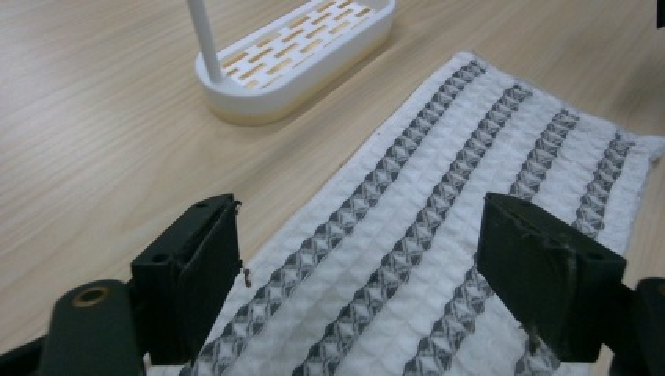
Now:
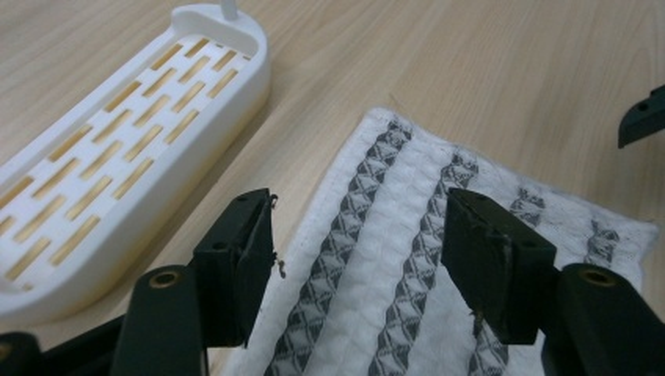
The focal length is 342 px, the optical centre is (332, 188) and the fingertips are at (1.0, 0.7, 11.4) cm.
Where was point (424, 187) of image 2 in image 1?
[490, 98]
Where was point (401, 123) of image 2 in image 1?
[479, 62]
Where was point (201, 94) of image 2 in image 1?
[346, 28]
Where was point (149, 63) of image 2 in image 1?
[315, 7]
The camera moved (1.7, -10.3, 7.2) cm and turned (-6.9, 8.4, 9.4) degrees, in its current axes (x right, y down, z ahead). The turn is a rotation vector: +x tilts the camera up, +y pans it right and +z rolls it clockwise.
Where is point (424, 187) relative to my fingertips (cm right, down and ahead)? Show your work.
In image 1: (490, 98)
Lens distortion: small
With the camera's turn undone = (490, 98) rotated by (6.9, -8.4, -9.4) degrees = (419, 38)
Shift in y = 38 - 187 = -149 px
Pixels from centre = 38 - 188 = -150 px
Depth = (focal length * move down - pixels from centre * move ahead) / shift = (342 * (-10.3) - (-150) * 7.2) / (-149) = (-3522.6 - (-1080)) / (-149) = -2442.6 / (-149) = 16.4 cm
Right of the camera = (x - centre x) * depth / focal length = (424 - 332) * 16.4 / 342 = 4.4 cm
Down from the camera = (y - centre y) * depth / focal length = (187 - 188) * 16.4 / 342 = 0.0 cm
Offset = (right, down, depth) - fingertips = (4.4, 0.0, 16.4) - (1.0, 0.7, 11.4) = (3.4, -0.7, 5.0) cm
Between the fingers? no
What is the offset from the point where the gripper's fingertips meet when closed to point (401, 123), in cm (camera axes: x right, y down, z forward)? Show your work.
In image 1: (479, 62)
Lens distortion: small
With the camera's turn undone = (479, 62) rotated by (6.9, -8.4, -9.4) degrees = (404, 1)
Shift in y = 1 - 123 = -122 px
Pixels from centre = 1 - 188 = -187 px
Depth = (focal length * move down - pixels from centre * move ahead) / shift = (342 * (-10.3) - (-187) * 7.2) / (-122) = (-3522.6 - (-1346.4)) / (-122) = -2176.2 / (-122) = 17.8 cm
Right of the camera = (x - centre x) * depth / focal length = (401 - 332) * 17.8 / 342 = 3.6 cm
Down from the camera = (y - centre y) * depth / focal length = (123 - 188) * 17.8 / 342 = -3.4 cm
Offset = (right, down, depth) - fingertips = (3.6, -3.4, 17.8) - (1.0, 0.7, 11.4) = (2.6, -4.1, 6.4) cm
Between the fingers? no
